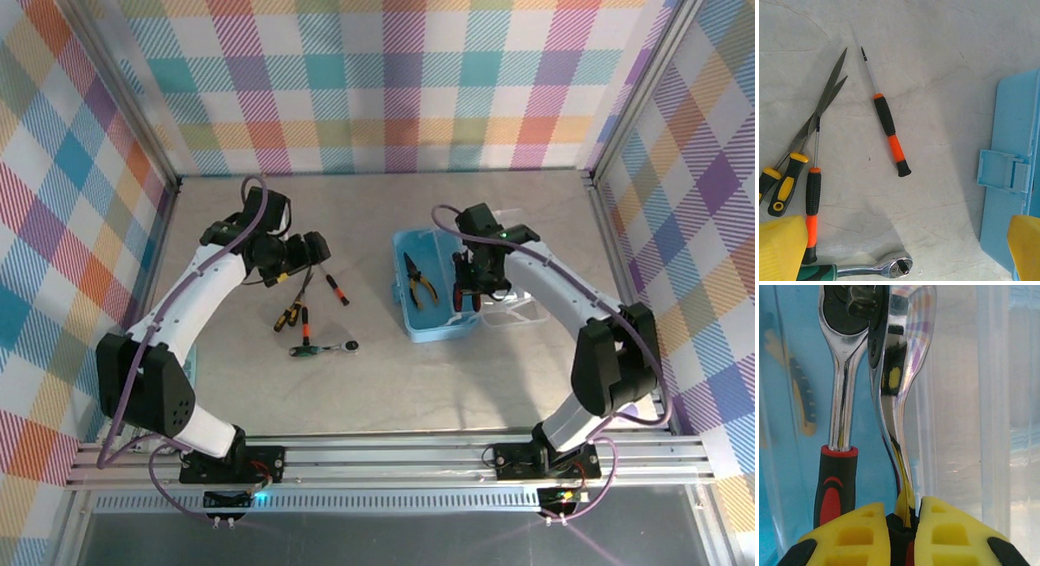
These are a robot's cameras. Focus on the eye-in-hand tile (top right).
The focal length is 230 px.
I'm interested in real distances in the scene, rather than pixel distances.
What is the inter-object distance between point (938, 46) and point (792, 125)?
18.6cm

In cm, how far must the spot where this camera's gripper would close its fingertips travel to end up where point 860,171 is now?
16.5

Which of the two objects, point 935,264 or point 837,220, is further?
point 935,264

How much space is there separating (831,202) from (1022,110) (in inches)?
9.43

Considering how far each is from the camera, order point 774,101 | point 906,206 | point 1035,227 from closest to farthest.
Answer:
point 1035,227
point 774,101
point 906,206

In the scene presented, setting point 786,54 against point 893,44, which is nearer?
point 786,54

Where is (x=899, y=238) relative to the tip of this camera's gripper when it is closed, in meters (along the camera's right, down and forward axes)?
(-0.003, 0.083, 0.185)

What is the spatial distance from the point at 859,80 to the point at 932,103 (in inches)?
3.57

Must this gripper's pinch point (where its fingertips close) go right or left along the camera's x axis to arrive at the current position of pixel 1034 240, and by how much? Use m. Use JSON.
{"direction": "right", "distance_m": 0.042}

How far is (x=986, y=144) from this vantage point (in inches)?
12.42

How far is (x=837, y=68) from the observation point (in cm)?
23.2

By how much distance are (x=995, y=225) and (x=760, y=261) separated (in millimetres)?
295

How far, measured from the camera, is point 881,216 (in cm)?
26.6

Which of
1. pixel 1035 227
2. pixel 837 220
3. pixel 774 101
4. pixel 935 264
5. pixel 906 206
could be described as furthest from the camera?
pixel 935 264

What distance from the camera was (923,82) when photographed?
27.0 centimetres

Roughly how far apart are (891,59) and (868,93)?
4.7cm

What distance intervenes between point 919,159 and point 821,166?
111mm

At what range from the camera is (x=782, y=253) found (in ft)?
0.256

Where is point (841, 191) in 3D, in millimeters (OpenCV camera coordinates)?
(-62, 54, 245)

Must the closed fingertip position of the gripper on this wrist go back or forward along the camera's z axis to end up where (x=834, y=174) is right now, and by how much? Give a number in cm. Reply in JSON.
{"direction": "forward", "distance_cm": 14.9}

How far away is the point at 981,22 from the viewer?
294 mm

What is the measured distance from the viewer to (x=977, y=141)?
30.9cm

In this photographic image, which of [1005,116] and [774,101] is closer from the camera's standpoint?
[774,101]

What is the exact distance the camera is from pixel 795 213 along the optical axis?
0.754 ft

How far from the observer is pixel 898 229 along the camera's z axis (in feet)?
0.903

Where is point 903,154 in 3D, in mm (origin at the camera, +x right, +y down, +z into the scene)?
(5, 16, 269)

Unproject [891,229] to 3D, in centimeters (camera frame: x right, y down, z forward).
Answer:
(-0.9, 10.5, 27.2)
